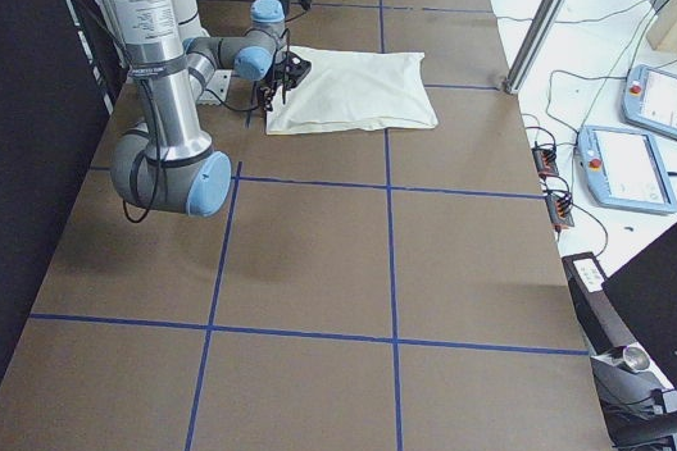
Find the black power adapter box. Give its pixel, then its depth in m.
(603, 327), 1.070 m
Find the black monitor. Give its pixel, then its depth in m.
(663, 296), 0.873 m
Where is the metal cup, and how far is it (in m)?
(636, 359), 1.060 m
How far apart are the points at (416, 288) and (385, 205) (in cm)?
23.2
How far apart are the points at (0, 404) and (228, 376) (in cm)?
45.0
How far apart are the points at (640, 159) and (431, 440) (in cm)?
105.9
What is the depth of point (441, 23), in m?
1.640
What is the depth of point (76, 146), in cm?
127.8
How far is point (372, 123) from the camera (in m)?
1.346
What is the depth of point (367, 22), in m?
1.640
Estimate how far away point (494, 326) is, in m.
1.028
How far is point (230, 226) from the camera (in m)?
1.164
